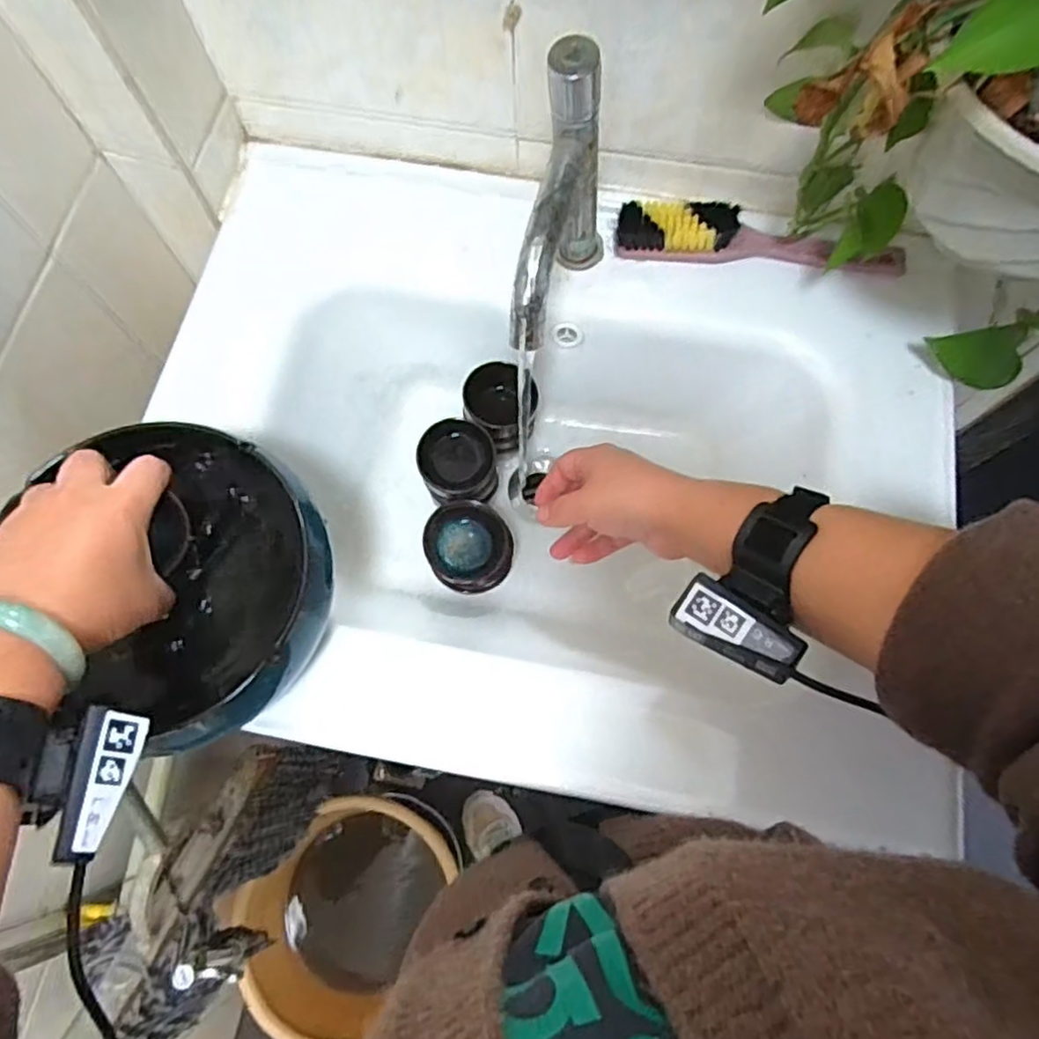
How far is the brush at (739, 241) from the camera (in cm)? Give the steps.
Edges: (614, 232), (901, 248)
Real span parallel to the image plane ≈ 22.6 cm
Span in pixels = √((901 − 614)² + (248 − 232)²) = 287 px
Focal length ≈ 680 px
Depth = focal length × real span ÷ span in pixels = 680 × 22.6 ÷ 287 = 53.5 cm
